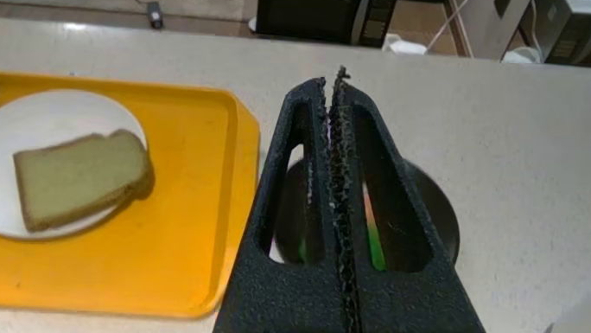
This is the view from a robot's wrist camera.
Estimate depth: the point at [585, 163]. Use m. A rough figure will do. 0.72
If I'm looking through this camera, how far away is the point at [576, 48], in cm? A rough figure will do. 214
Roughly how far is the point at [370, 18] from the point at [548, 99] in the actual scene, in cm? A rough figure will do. 138
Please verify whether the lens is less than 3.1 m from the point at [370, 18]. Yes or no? yes
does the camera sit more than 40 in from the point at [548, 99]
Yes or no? no
